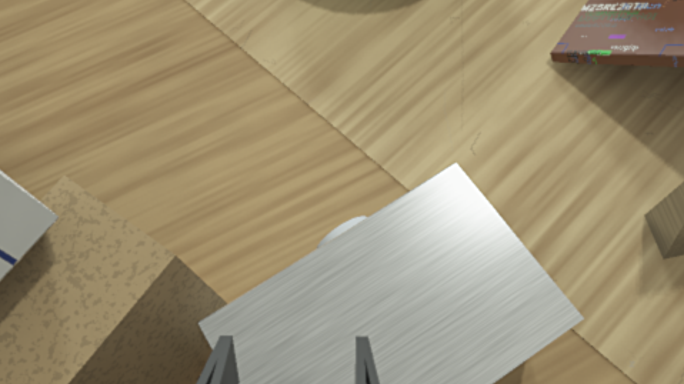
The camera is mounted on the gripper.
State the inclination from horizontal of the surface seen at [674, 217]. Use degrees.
90°
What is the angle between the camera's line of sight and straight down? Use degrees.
25°
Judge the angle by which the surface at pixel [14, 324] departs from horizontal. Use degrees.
0°
